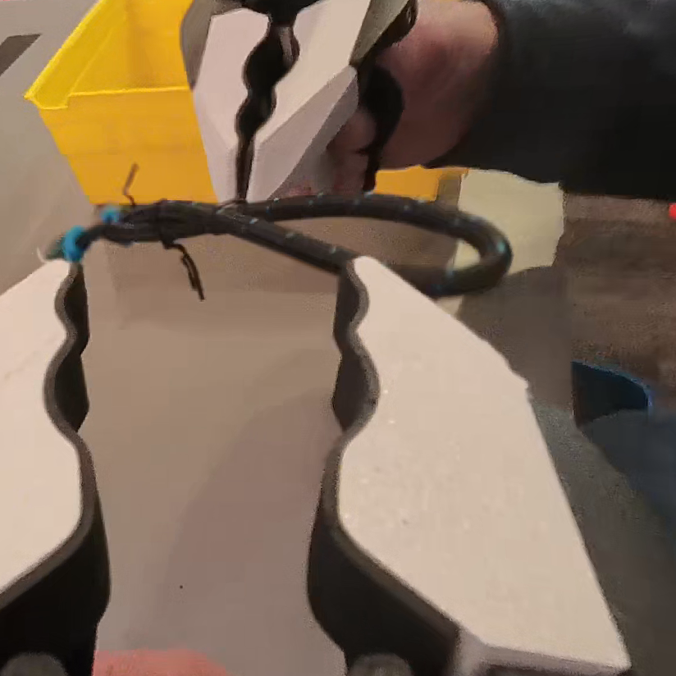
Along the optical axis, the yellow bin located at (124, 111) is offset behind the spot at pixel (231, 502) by 9.0 cm.
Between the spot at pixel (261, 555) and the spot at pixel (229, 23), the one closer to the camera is the spot at pixel (229, 23).
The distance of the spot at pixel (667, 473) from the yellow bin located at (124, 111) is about 38.5 cm.
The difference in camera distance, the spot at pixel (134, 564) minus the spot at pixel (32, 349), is 21.9 cm.
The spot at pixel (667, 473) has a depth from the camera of 38.9 cm.
